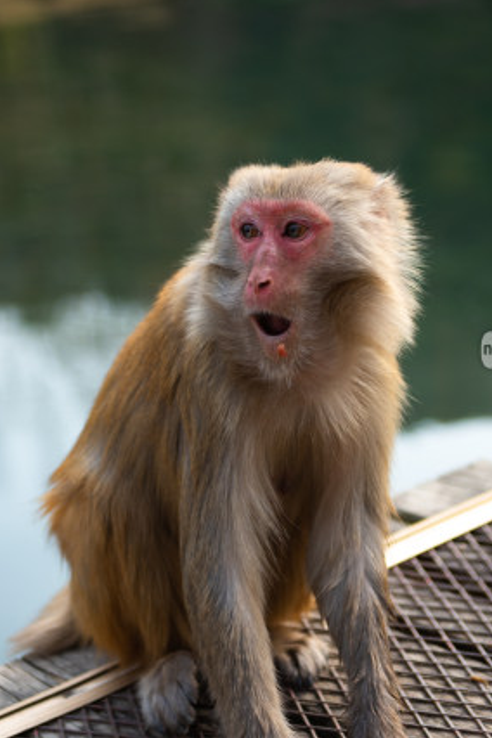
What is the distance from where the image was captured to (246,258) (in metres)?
2.55

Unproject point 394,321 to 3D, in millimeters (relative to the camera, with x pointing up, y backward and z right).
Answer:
(89, -2671, 277)

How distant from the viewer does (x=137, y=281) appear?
21.5 feet

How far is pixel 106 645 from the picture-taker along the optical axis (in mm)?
3102

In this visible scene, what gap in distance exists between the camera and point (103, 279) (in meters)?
6.66

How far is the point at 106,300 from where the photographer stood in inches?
253

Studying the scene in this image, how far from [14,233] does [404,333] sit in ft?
16.6

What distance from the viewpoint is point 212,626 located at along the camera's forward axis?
8.59 ft

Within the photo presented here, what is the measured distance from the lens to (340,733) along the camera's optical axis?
2.83m

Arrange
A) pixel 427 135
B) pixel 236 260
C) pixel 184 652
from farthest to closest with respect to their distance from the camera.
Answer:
pixel 427 135 > pixel 184 652 > pixel 236 260

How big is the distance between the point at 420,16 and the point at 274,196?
355 inches

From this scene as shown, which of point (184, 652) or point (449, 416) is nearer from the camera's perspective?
point (184, 652)

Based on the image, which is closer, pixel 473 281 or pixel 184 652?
pixel 184 652

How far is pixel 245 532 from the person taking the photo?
2.66 meters

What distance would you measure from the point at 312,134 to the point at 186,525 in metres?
5.85

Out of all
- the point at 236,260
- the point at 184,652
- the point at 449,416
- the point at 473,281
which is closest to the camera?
the point at 236,260

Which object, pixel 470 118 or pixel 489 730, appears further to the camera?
pixel 470 118

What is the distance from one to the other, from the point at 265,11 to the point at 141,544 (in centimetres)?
944

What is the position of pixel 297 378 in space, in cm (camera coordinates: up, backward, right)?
(-2, -263, 9)

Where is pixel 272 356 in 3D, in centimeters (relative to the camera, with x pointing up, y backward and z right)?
(2, -256, 5)

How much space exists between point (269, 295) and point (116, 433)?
625 mm

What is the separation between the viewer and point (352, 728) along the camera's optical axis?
268cm

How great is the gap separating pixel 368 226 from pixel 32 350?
367 cm
